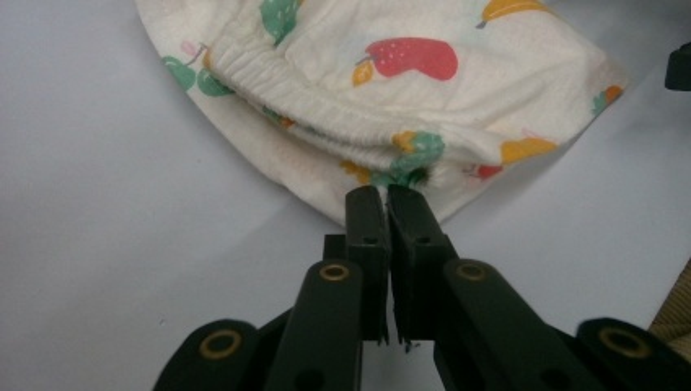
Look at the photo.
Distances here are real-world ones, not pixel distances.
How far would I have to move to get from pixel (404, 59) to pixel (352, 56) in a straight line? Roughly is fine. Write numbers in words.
Eighteen millimetres.

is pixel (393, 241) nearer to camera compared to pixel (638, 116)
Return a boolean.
True

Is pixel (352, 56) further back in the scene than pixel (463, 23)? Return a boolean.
False

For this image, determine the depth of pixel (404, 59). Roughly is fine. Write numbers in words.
One hundred sixteen millimetres.

